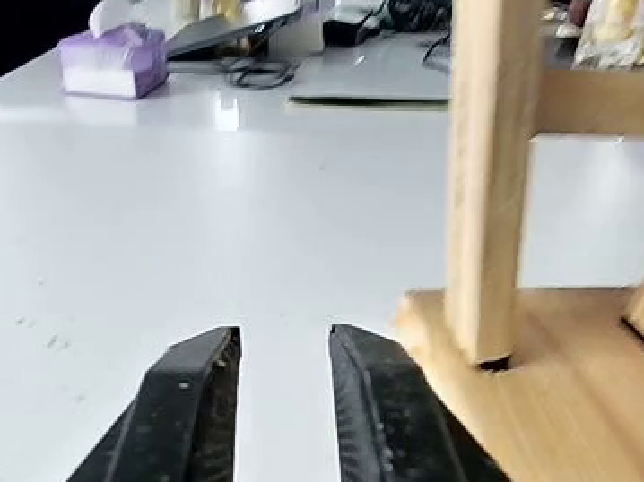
[request] Please tell me the depth of the point at (153, 77) as seen from the camera. Give it in centimeters.
[reply] 70.6 centimetres
[request] Please tell me the depth of the point at (535, 103) as seen from the camera. Give it in centimeters.
[reply] 20.8 centimetres
[request] Please tell me the depth of the point at (56, 255) as seen from the camera. Give it in centimeters.
[reply] 34.2 centimetres
